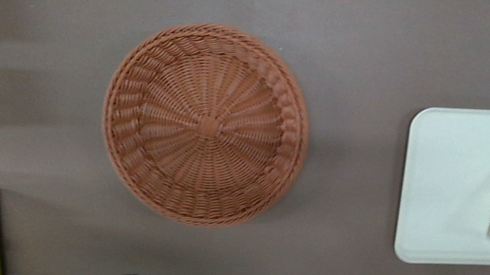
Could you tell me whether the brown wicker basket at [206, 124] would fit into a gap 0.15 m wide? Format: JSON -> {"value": false}
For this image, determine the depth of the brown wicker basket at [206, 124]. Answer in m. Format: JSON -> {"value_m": 0.569}
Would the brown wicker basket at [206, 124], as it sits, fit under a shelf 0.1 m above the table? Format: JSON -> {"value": true}
